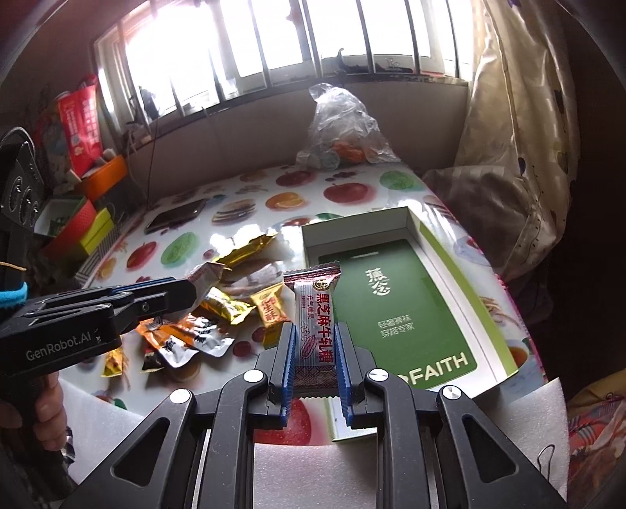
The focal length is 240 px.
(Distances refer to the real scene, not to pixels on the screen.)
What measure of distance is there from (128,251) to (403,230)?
0.571 m

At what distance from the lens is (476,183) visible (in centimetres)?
47.6

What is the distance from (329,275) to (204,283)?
8.4 cm

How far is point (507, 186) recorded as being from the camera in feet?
1.383

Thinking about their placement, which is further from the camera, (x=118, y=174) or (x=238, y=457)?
(x=118, y=174)

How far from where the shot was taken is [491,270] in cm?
23.3

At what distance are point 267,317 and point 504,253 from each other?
56.1 centimetres

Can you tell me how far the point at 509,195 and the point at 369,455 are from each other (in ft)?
2.025

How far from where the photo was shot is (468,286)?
187 mm

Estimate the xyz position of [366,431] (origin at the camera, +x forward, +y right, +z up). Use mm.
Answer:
(151, 42, -127)

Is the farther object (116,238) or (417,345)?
(116,238)

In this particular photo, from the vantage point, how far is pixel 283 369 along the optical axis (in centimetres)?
8.4

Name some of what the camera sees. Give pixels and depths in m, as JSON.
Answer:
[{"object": "green open box", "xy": [395, 309], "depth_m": 0.227}]

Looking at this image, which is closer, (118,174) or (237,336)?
(237,336)

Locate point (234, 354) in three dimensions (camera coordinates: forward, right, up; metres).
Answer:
(0.226, -0.078, -0.089)

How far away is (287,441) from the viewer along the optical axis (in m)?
0.157

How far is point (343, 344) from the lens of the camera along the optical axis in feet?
0.325

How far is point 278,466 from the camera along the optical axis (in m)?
0.136
